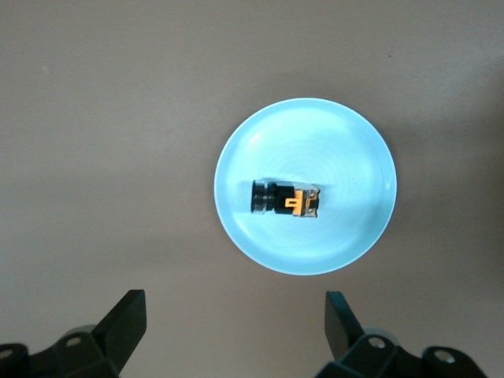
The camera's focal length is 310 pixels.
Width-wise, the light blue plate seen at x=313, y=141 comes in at 186 mm.
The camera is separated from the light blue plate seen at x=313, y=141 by 318 mm.
